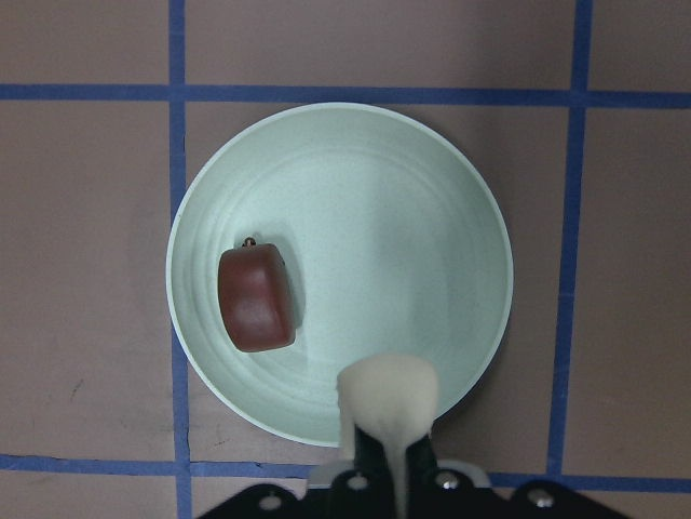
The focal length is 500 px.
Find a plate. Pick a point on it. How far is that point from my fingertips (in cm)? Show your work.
Where the fingertips would meet: pixel (387, 440), depth ≈ 16.0 cm
Plate: pixel (382, 221), depth ≈ 30.2 cm
Ahead = object depth - fingertip depth = 30.2 - 16.0 = 14.2 cm
Right of the fingertips ≈ 0.8 cm
Down from the fingertips ≈ -8.1 cm
Distance = sqrt(ahead^2 + right^2 + down^2) = sqrt(14.2^2 + 0.8^2 + (-8.1)^2) = 16.4 cm
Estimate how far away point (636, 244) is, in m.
0.301
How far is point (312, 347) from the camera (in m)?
0.312
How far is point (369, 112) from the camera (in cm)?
27.3
